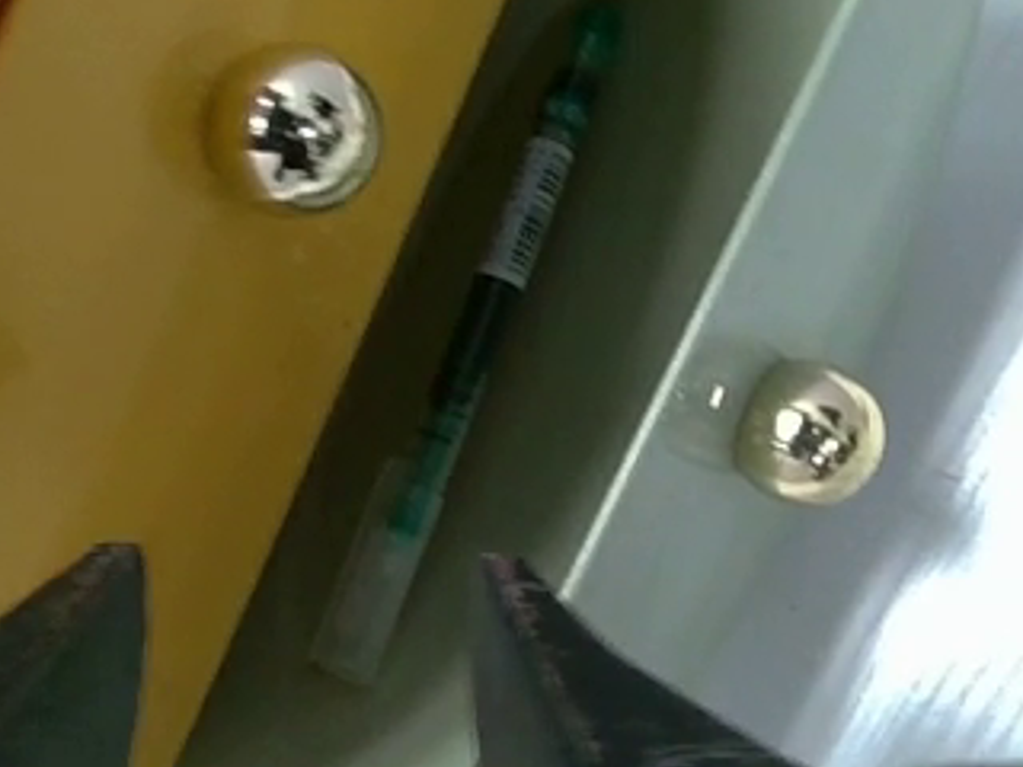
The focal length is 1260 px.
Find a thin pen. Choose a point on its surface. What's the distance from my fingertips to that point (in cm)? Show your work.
Where the fingertips would meet: pixel (301, 578), depth: about 14.9 cm
Thin pen: pixel (468, 378), depth: about 24.2 cm
Ahead = object depth - fingertip depth = 24.2 - 14.9 = 9.3 cm
Right of the fingertips: about 2.9 cm
Down from the fingertips: about -2.8 cm
Total distance = sqrt(ahead^2 + right^2 + down^2) = sqrt(9.3^2 + 2.9^2 + (-2.8)^2) = 10.1 cm
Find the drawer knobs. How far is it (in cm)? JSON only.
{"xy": [298, 129], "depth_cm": 16.0}
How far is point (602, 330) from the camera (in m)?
0.231
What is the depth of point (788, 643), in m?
0.247
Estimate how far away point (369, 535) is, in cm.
24.4
